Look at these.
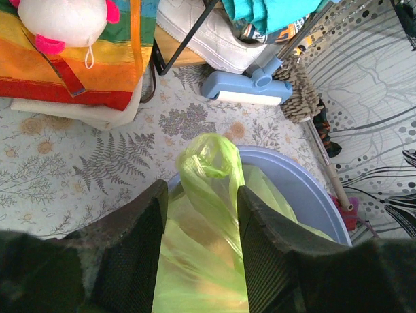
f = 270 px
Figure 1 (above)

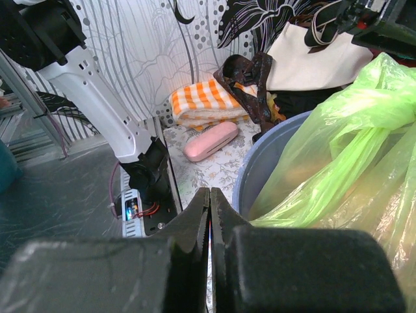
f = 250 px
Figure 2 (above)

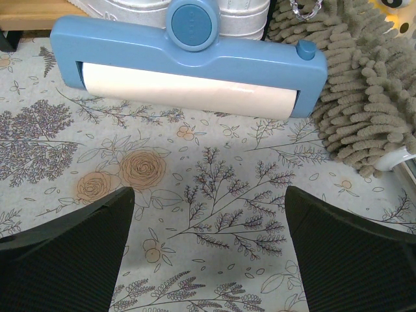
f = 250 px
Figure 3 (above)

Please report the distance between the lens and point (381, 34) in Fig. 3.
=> Roughly 23.0 centimetres.
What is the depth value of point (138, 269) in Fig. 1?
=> 9.0 centimetres from the camera.
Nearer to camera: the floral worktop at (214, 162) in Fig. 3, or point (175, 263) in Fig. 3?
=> Point (175, 263) in Fig. 3 is closest.
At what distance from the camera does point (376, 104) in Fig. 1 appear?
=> Somewhere near 70.2 centimetres.
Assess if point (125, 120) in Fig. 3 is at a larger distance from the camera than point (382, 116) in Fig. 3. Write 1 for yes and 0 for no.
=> 1
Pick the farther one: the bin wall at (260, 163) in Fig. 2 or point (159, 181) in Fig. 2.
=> That would be point (159, 181) in Fig. 2.
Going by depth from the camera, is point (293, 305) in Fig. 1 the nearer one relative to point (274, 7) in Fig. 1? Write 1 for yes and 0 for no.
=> 1
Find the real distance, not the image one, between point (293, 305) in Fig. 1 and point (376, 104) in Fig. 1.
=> ~78.7 centimetres
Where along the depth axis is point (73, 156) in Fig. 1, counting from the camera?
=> The depth is 42.0 centimetres.
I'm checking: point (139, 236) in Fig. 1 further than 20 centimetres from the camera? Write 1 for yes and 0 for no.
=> 0
